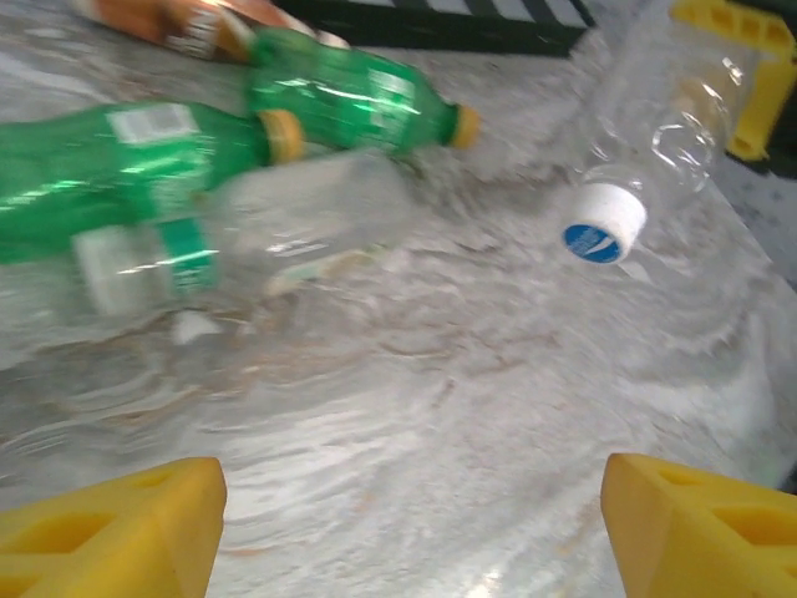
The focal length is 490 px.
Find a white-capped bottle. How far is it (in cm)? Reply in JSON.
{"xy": [649, 140], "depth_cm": 19.9}
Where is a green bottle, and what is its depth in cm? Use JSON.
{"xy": [353, 99], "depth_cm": 30.0}
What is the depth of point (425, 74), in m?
0.422
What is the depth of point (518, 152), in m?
0.430
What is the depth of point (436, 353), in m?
0.310
